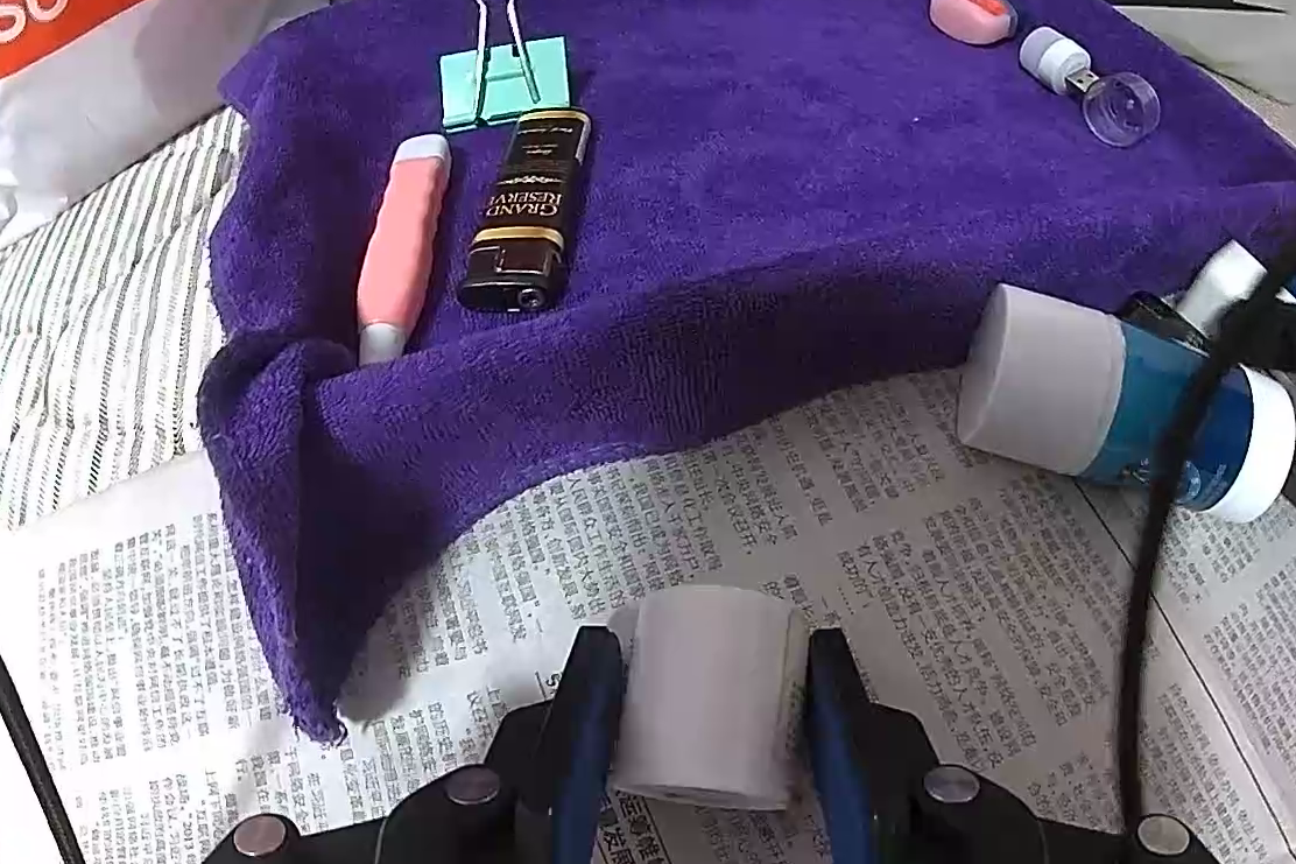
- width across the small white paper roll at (717, 655): 2.7 centimetres
- closer one (the green binder clip, the small white paper roll at (717, 655)): the small white paper roll
